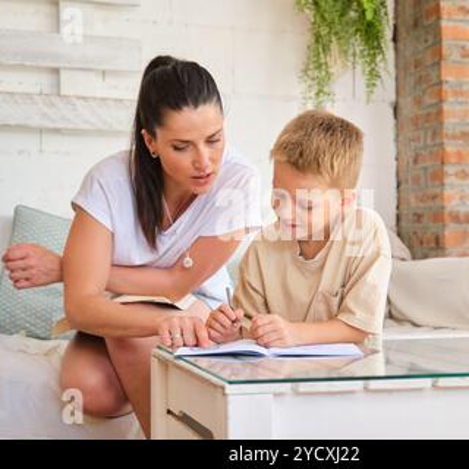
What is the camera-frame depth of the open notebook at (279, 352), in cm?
195.4
